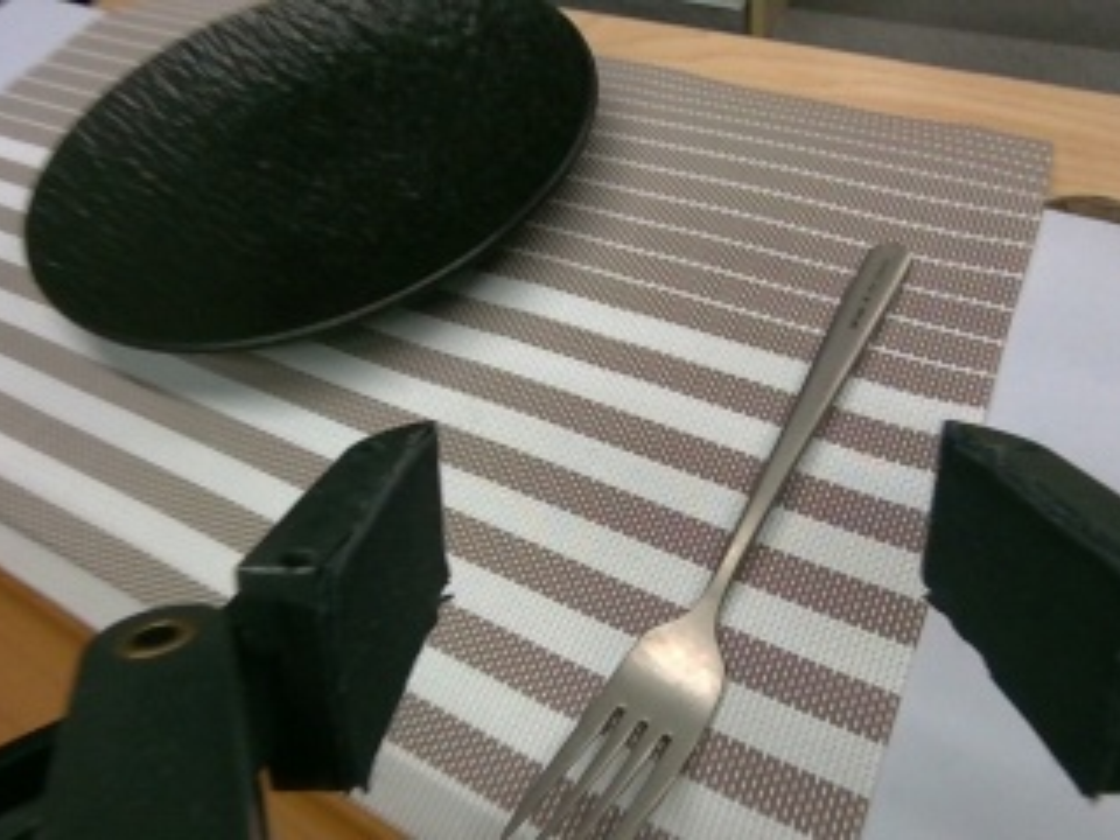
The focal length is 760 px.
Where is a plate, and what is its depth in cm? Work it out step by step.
Location: (306, 166)
Edges: (30, 254), (594, 66)
Size in the image = √((594 - 30)² + (254 - 66)²) = 595 px
Physical size ≈ 20.2 cm
Depth = focal length × physical size / size in the image = 760 × 20.2 / 595 = 25.8 cm
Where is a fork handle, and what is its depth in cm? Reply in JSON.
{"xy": [883, 267], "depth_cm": 22.9}
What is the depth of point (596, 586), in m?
0.187
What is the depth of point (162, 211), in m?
0.275
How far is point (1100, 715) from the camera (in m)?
0.073
